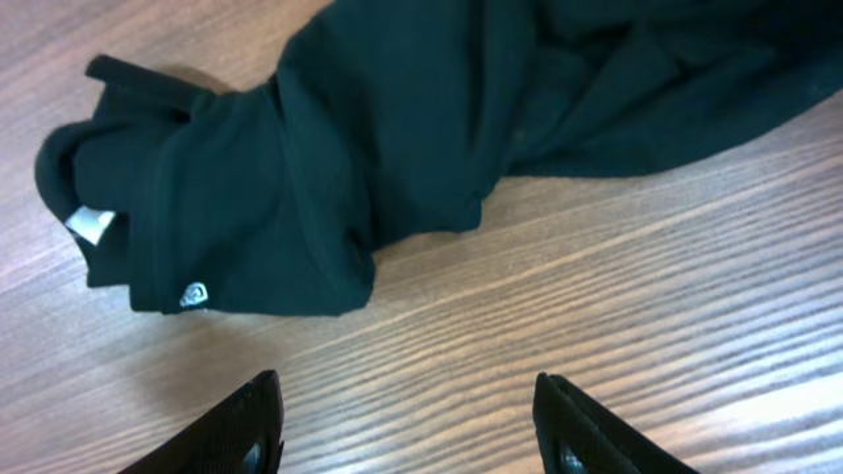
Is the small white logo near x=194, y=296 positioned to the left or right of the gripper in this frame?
left
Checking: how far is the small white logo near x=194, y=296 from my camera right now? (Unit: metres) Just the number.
0.247
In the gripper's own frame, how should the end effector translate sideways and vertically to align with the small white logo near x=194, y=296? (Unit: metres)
left by 0.131 / down by 0.064
